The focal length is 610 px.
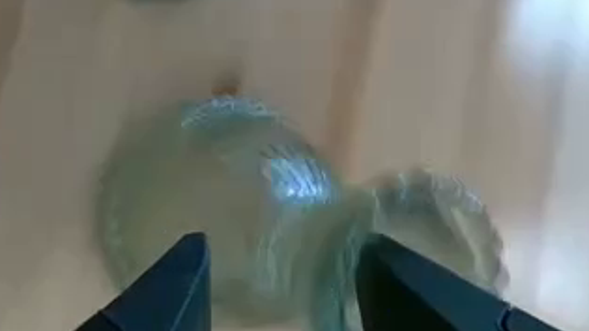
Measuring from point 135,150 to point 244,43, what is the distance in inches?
1.81

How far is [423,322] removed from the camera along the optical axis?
0.268 ft

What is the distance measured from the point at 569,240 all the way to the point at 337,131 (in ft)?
0.402

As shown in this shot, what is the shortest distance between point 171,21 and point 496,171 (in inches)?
5.34

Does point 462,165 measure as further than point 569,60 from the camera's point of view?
No

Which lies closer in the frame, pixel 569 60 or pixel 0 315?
pixel 0 315

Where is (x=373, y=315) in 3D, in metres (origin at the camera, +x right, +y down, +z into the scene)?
(0.012, 0.024, 0.099)

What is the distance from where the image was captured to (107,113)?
16.1cm

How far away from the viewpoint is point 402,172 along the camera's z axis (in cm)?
21.4

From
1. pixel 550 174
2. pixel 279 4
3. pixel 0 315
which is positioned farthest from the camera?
pixel 550 174

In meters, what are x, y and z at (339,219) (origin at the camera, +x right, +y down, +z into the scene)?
(0.007, 0.009, 0.105)

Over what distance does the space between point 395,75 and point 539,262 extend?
10.2 cm

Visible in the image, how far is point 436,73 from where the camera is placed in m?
0.219

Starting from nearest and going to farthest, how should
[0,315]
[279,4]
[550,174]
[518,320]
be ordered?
[518,320] < [0,315] < [279,4] < [550,174]

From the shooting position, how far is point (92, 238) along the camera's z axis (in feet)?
0.527

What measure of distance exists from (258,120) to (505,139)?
110mm

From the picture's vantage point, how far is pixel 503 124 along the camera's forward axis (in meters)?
0.238

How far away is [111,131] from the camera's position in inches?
6.38

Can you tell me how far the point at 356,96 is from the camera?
0.665 ft

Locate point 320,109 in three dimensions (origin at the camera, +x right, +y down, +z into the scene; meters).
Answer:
(0.008, -0.018, 0.196)

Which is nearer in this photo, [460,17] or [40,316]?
[40,316]

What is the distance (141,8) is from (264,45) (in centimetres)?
3.9

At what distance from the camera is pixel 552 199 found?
253mm
